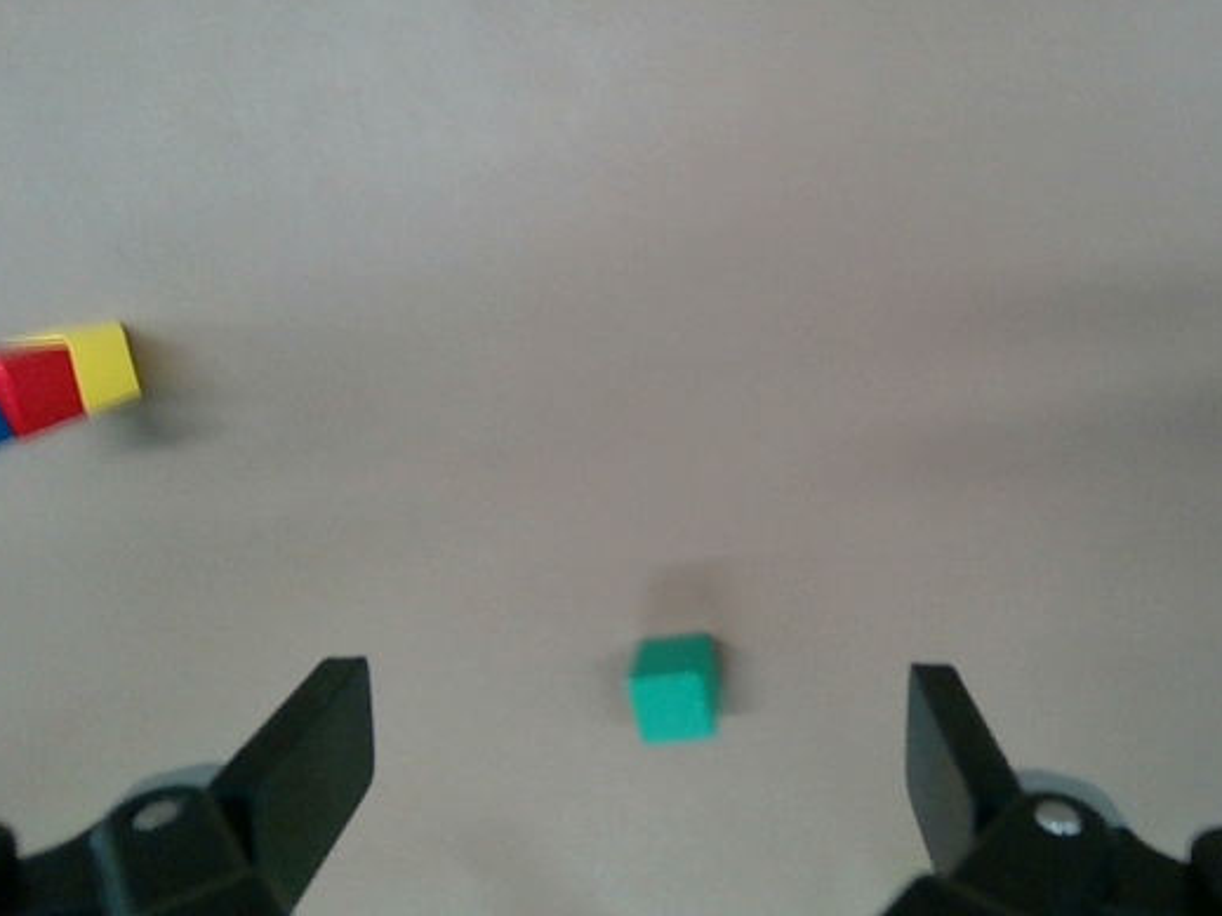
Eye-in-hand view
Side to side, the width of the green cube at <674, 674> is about 5.6 centimeters.
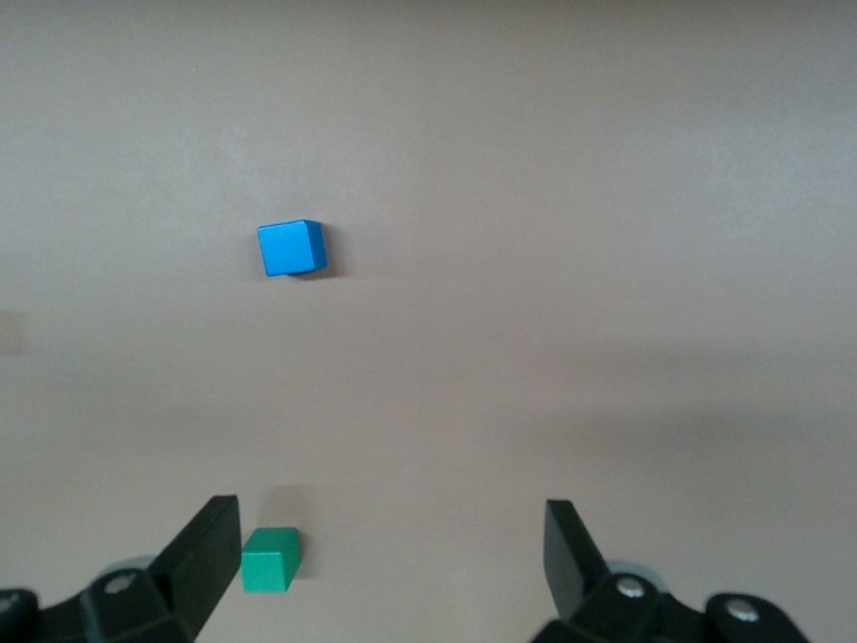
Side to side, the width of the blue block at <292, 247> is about 6.1 centimeters.
